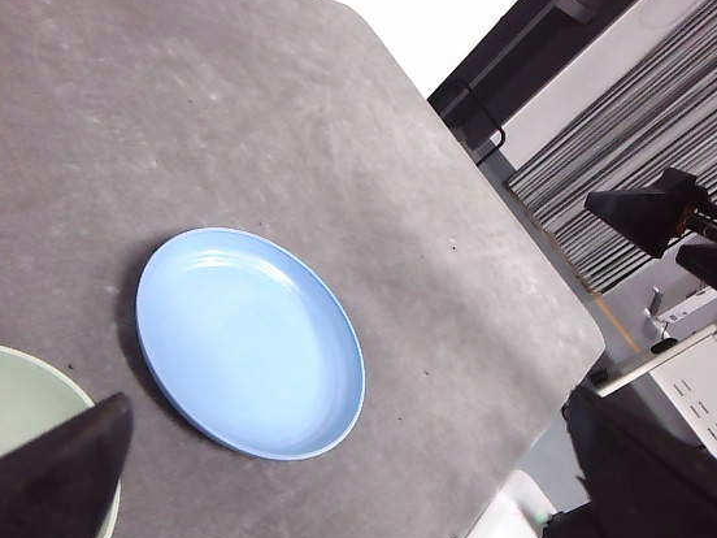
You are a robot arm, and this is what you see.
Work out how far point (311, 202) is from the camera's viewpoint. I need it in inches. Round it. Reply in plain English.
Roughly 25 in from the viewpoint.
Work out how far point (576, 421) is from the camera's viewpoint. I need it in inches. Round it. Reply in plain English.
Roughly 5 in from the viewpoint.
Work out how far point (204, 238) is from the camera's viewpoint. I need it in inches. Round it. Reply in plain English.
Roughly 19 in from the viewpoint.
Work out how far point (363, 79) is from the camera's viewpoint. I need it in inches. Round it. Reply in plain English.
Roughly 37 in from the viewpoint.
Work out how far point (222, 306) is from the camera's viewpoint. I need it in inches. Round it. Reply in plain English.
Roughly 18 in from the viewpoint.
